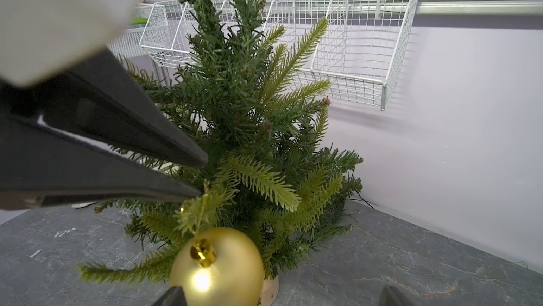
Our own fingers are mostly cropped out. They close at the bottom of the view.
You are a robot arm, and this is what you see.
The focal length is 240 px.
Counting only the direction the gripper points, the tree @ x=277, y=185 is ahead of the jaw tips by 8.3 cm.
